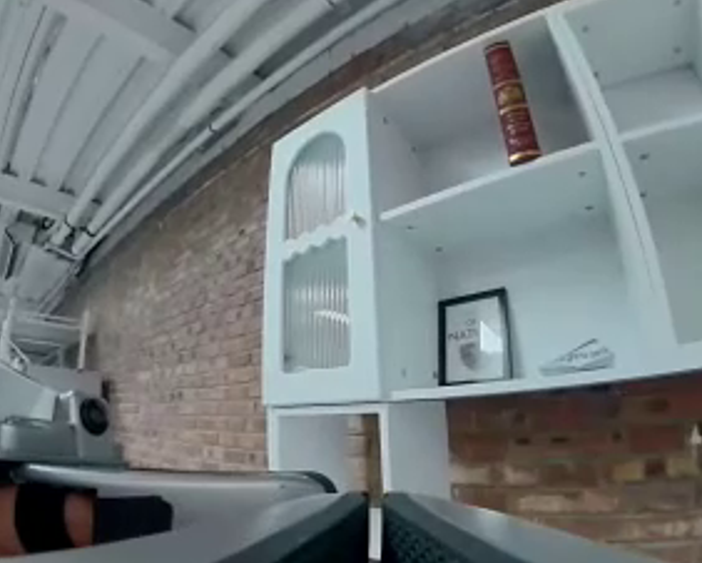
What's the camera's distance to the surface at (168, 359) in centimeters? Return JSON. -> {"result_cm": 175.6}
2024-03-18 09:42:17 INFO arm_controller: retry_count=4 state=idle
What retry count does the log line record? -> 4 retries
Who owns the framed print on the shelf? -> The photo can't show who owns the framed print.
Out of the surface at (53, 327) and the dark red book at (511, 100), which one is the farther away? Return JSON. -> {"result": "surface at (53, 327)"}
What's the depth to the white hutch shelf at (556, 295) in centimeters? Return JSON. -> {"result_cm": 66.8}
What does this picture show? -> It shows a white wall-mounted shelf unit with a ribbed-glass door, holding a few items against a brick wall, seen from above a gripper's dark jaws.
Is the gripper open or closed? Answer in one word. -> Closed
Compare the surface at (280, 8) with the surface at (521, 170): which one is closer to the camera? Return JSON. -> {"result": "surface at (521, 170)"}
